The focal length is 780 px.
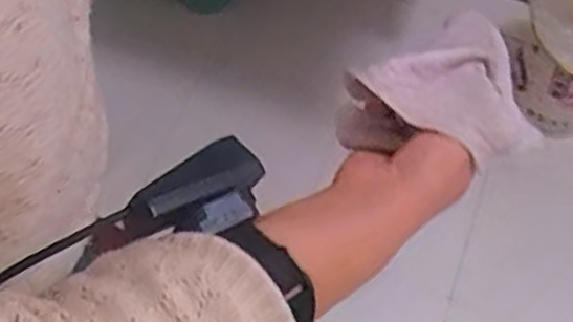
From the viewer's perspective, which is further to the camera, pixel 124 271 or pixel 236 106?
pixel 236 106

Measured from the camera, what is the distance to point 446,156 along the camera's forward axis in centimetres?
43.9

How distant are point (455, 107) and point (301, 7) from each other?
51.96 inches

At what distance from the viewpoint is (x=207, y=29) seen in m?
1.726

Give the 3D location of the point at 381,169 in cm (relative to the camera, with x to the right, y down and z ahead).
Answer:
(5.4, 0.5, 43.7)

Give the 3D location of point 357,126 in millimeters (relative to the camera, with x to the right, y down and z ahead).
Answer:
(45, -22, 495)

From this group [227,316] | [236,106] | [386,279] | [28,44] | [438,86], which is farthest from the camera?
[236,106]

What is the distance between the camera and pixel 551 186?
5.056ft

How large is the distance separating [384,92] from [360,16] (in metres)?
1.337

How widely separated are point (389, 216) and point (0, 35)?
9.39 inches

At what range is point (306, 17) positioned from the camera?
172.0cm

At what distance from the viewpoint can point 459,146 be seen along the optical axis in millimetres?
438

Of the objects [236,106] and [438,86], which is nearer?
[438,86]

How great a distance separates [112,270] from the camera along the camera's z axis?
349mm

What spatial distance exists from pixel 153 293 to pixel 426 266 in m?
1.095

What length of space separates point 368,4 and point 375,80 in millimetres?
1342

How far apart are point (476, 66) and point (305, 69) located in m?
1.236

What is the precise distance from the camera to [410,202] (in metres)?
0.430

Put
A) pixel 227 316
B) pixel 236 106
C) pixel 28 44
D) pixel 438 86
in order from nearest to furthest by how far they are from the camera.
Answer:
pixel 28 44 < pixel 227 316 < pixel 438 86 < pixel 236 106

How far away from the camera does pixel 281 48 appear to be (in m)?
1.713

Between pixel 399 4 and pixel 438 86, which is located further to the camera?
pixel 399 4

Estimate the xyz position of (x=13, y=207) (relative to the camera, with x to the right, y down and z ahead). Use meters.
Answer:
(-0.104, 0.018, 0.295)

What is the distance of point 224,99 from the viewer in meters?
1.688
